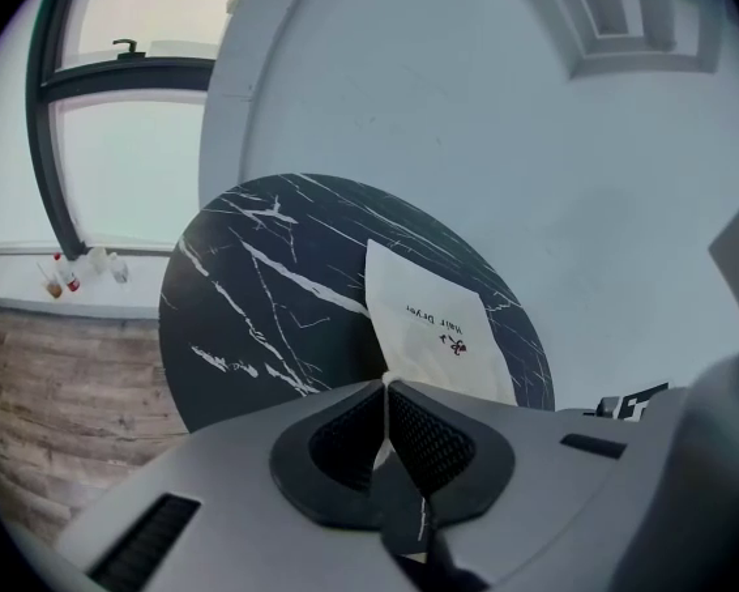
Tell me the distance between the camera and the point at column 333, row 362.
Maybe 19.0cm.
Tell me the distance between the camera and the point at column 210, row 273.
Maybe 18.5cm.
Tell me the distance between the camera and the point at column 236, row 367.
Maybe 14.8cm.
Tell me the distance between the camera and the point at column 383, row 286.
Maybe 27.9cm.
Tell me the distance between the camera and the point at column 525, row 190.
Maybe 58.3cm.
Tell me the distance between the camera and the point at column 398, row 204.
Maybe 59.0cm.
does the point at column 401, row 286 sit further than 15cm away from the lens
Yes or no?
Yes
